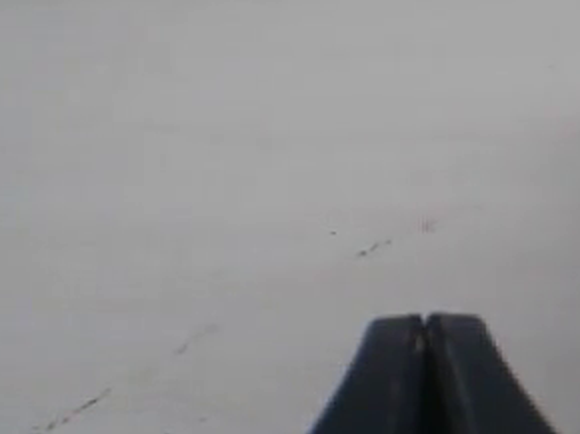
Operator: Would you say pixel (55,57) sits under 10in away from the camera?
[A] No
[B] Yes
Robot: A
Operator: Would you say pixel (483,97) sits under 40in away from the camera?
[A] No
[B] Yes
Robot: B
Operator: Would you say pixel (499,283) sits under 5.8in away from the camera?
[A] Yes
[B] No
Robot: B
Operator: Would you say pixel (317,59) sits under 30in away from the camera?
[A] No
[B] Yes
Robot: B
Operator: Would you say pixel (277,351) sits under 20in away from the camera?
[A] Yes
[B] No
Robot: A
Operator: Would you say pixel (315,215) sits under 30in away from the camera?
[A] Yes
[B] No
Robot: A
